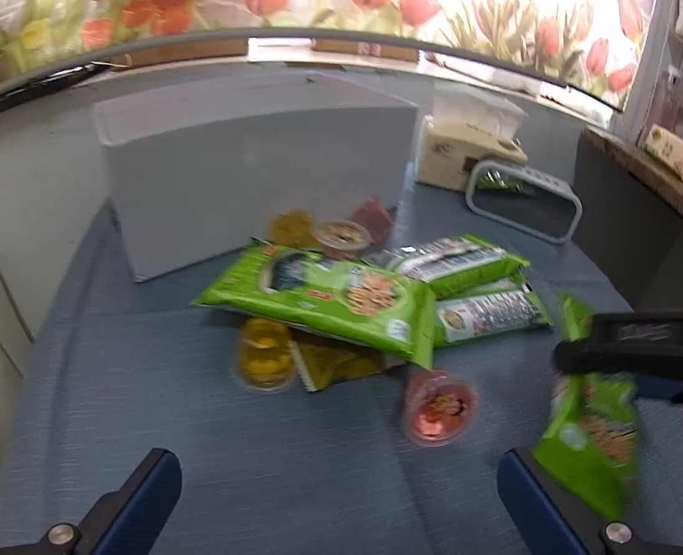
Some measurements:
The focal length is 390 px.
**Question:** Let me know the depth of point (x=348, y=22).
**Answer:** 45.9 centimetres.

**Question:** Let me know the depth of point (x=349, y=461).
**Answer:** 19.0 centimetres.

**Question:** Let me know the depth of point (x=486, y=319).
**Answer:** 27.1 centimetres.

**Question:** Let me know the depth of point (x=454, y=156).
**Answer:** 45.4 centimetres.

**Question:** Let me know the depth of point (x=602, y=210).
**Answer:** 81.7 centimetres.

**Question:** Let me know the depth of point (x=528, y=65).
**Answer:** 54.3 centimetres.

